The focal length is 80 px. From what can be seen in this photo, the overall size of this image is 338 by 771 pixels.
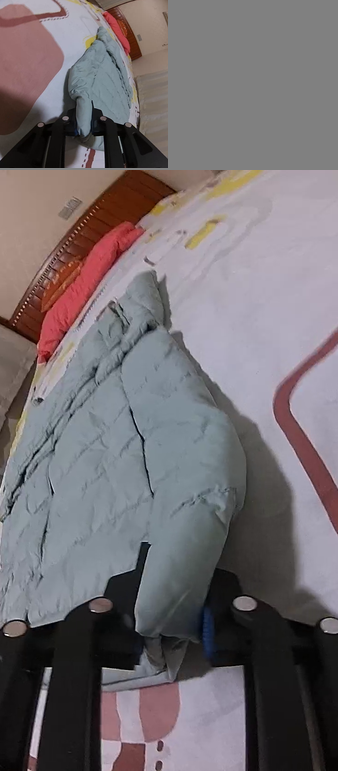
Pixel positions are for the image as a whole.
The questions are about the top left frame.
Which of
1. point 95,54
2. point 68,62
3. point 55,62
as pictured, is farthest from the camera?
point 95,54

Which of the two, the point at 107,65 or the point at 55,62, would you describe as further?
the point at 107,65

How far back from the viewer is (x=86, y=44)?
0.209 metres

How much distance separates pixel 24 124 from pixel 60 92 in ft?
0.226

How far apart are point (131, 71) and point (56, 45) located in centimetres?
148.3

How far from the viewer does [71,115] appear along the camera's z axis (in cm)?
8.5

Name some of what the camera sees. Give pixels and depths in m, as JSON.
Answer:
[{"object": "wooden headboard", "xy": [129, 36], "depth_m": 1.392}, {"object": "bed", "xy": [25, 57], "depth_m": 0.084}]

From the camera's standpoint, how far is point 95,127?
71mm

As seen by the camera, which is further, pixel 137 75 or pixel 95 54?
pixel 137 75

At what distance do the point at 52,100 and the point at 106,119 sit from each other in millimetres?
73

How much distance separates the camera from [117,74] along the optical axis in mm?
309

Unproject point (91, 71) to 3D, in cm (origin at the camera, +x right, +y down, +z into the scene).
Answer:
(1.7, -2.8, 17.5)

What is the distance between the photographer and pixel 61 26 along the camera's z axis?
0.146m

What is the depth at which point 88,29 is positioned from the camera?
0.254m

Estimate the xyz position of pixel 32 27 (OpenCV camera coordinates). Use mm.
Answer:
(-88, -95, 92)

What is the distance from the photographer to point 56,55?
12.6cm

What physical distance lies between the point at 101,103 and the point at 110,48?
0.741 ft

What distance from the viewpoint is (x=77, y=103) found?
0.311ft
